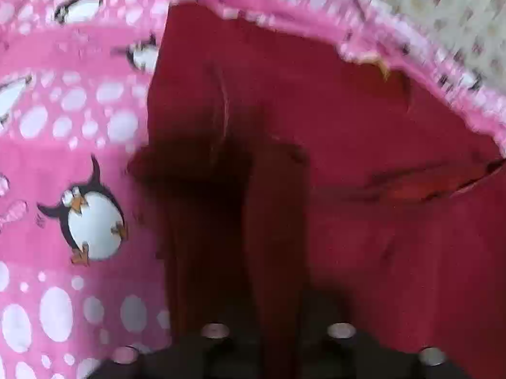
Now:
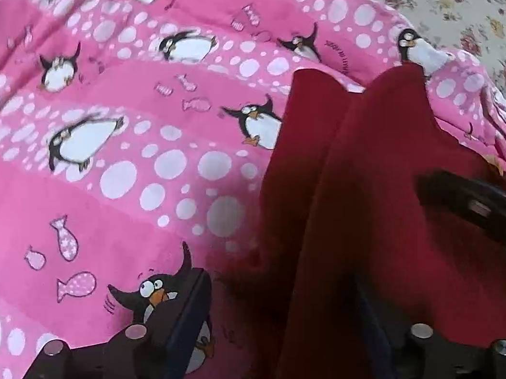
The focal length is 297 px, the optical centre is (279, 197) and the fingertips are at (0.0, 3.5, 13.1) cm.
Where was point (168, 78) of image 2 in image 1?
[64, 38]
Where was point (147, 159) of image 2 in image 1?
[54, 101]
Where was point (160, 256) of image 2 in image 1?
[74, 169]
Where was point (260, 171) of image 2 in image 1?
[146, 88]
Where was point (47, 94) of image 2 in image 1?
out of view
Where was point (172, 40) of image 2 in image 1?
[65, 7]
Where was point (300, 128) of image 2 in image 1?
[176, 52]
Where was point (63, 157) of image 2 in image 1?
out of view
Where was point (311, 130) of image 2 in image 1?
[187, 52]
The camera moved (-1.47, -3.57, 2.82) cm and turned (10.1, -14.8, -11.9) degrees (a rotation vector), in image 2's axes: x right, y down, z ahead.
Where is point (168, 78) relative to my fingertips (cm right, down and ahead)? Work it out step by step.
Match in image 1: (64, 38)
Lens distortion: too large to triangulate
Depth ≈ 19.8 cm
Right of the camera ≈ -8.3 cm
Down from the camera ≈ -8.9 cm
From the fingertips = (right, down, depth) - fingertips = (-8.3, -8.9, 19.8) - (0.0, 3.5, 13.1) = (-8.3, -12.4, 6.7) cm
If I closed now, would that point be between the fingertips? no
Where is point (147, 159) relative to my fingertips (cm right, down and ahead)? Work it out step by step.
Match in image 1: (54, 101)
Lens distortion: too large to triangulate
Depth ≈ 15.3 cm
Right of the camera ≈ -7.4 cm
Down from the camera ≈ -2.1 cm
From the fingertips = (right, down, depth) - fingertips = (-7.4, -2.1, 15.3) - (0.0, 3.5, 13.1) = (-7.4, -5.6, 2.2) cm
If I closed now, would that point be between the fingertips? no
